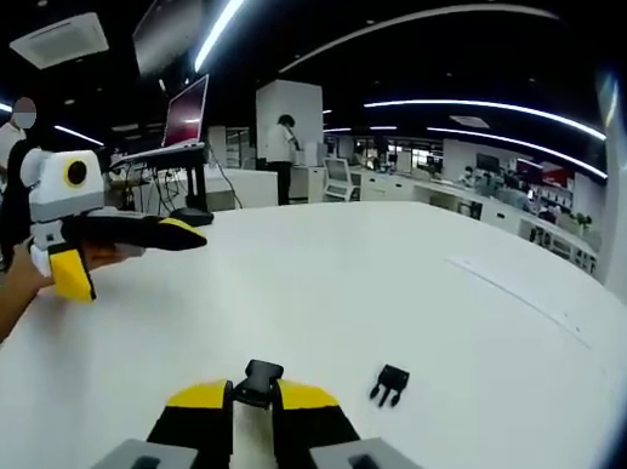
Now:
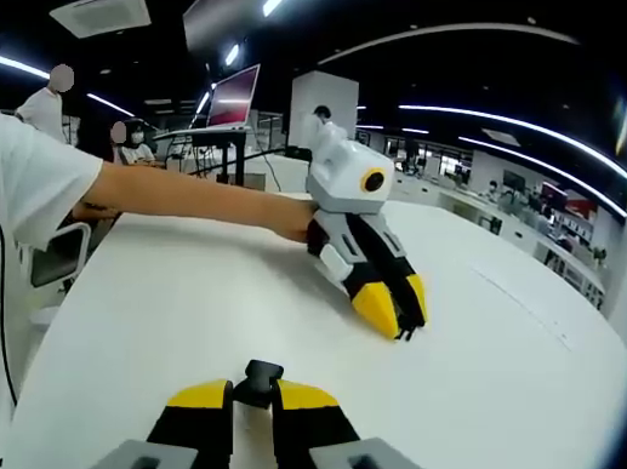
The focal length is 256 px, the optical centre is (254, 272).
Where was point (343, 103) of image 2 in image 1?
[308, 109]
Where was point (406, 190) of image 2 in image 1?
[380, 188]
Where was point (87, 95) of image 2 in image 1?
[55, 127]
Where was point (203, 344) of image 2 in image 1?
[113, 421]
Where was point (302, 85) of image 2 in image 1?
[265, 96]
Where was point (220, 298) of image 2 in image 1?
[142, 356]
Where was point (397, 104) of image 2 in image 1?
[362, 104]
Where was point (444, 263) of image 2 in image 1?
[429, 264]
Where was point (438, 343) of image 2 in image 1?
[431, 380]
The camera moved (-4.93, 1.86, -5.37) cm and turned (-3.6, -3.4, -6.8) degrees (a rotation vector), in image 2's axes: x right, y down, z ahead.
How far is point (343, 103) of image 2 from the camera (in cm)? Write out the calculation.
In image 1: (308, 109)
Lens distortion: too large to triangulate
Depth ≈ 401.3 cm
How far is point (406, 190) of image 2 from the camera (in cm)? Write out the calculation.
In image 1: (380, 188)
Lens distortion: too large to triangulate
Depth ≈ 244.5 cm
